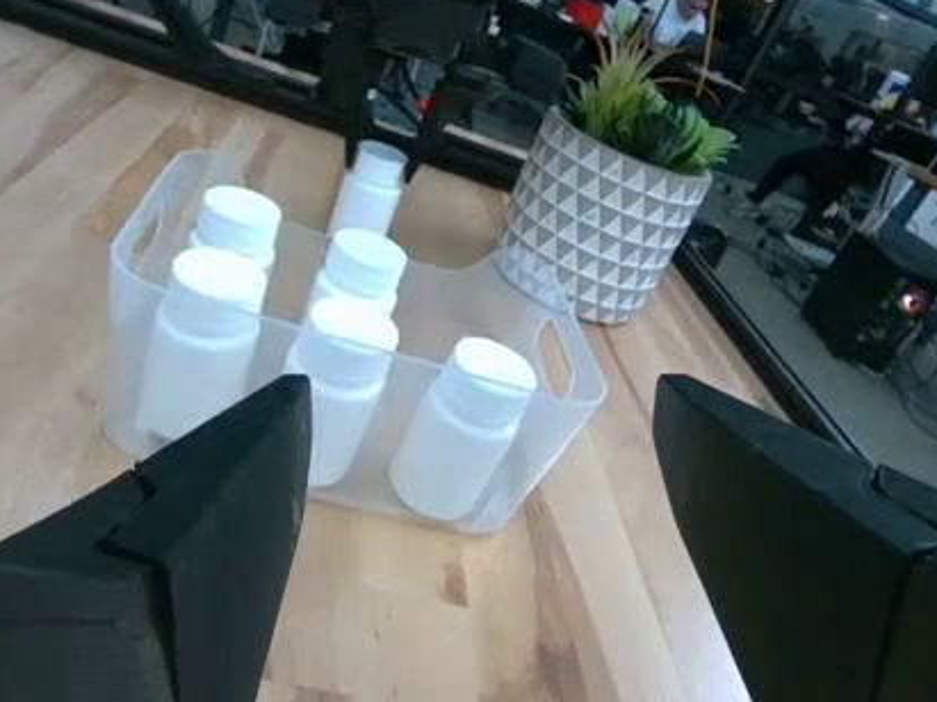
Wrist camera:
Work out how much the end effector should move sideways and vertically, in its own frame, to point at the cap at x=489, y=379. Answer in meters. right: 0.012, down: 0.073
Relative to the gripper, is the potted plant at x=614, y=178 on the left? No
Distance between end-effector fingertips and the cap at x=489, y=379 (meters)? 0.169
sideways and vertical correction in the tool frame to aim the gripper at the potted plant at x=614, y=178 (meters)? right: 0.114, down: 0.050
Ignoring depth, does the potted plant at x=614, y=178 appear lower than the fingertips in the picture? No
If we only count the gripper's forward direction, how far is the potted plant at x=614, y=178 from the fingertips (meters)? 0.401
